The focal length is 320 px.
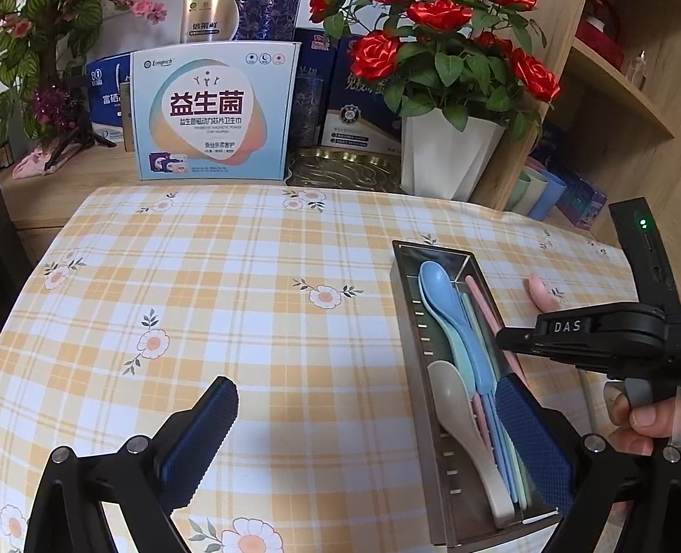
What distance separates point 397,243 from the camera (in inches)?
12.80

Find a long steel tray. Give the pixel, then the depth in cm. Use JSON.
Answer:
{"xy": [411, 303], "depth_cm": 26.4}

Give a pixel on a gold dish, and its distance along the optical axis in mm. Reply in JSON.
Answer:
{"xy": [341, 167], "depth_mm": 596}

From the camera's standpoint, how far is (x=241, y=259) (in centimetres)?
32.9

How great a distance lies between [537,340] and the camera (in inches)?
6.53

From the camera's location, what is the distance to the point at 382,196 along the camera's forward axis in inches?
18.86

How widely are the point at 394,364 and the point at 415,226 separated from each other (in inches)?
9.14

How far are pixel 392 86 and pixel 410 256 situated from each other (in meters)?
0.225

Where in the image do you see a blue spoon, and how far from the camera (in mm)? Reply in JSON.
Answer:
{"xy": [445, 303], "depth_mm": 301}

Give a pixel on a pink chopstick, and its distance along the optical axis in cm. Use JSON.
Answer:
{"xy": [480, 301], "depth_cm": 29.1}

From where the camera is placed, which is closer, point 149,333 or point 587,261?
point 149,333

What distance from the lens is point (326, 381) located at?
0.243 metres

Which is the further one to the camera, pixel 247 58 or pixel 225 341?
pixel 247 58

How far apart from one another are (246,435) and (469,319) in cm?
22.1

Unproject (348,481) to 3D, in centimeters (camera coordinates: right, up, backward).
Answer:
(0.3, -13.9, -18.6)

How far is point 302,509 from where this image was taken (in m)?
0.167

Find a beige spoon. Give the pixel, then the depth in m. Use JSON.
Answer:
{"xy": [463, 417], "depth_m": 0.218}

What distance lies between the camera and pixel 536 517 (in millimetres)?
148

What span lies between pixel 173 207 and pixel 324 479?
368 millimetres

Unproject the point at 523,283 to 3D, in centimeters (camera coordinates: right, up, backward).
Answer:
(24.8, -0.8, -38.3)

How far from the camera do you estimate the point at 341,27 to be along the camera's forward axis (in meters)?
0.321

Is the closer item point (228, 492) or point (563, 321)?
point (563, 321)
